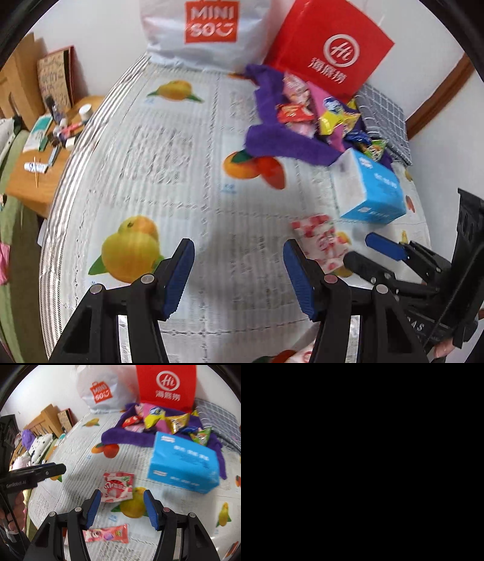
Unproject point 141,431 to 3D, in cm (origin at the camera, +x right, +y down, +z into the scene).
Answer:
(5.2, -9.7, 23.2)

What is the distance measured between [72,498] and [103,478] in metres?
0.089

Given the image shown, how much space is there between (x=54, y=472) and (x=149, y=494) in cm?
14.4

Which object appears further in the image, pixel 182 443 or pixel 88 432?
pixel 88 432

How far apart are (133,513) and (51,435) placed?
3.657ft

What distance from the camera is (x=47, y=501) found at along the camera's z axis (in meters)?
0.185

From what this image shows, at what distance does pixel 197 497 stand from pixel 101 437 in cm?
31.1

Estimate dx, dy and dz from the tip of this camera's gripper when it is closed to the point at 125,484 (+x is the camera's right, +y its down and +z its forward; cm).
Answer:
(0.4, -0.4, 4.7)

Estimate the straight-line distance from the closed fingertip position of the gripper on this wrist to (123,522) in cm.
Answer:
6.6

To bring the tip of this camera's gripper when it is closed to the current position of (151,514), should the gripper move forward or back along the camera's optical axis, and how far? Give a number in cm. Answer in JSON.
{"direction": "back", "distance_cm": 4.8}

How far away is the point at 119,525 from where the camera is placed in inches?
5.73

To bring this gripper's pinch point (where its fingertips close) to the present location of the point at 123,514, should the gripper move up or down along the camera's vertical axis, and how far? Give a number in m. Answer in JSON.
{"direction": "down", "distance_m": 0.049}

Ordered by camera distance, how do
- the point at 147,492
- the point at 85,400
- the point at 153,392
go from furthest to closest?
the point at 85,400
the point at 153,392
the point at 147,492

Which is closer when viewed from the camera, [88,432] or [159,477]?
[159,477]

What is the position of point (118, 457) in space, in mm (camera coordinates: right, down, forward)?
(-9, -25, 228)

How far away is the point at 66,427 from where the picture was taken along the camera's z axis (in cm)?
64.9

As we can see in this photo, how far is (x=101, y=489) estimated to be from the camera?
19.1 cm

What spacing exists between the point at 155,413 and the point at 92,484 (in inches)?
9.29

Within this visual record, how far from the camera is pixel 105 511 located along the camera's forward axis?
0.533 ft

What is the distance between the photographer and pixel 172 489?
165 mm

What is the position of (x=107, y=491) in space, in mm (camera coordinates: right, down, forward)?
(-30, 47, 180)

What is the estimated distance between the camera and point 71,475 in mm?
220

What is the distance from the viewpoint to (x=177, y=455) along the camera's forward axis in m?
0.138

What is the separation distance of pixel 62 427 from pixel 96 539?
0.762m

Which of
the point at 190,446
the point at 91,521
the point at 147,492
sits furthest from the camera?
the point at 190,446

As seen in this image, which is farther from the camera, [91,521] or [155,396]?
[155,396]

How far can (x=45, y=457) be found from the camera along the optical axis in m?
0.695
